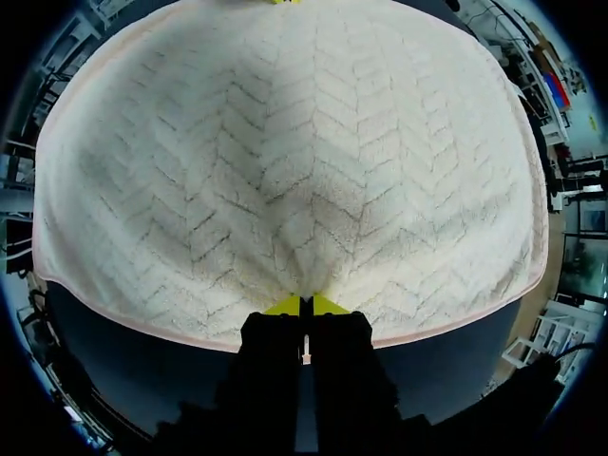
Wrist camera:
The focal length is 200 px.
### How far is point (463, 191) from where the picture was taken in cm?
around 10.9 cm

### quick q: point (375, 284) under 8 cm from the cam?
nope

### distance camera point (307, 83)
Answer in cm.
around 10.2 cm

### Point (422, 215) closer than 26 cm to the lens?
yep

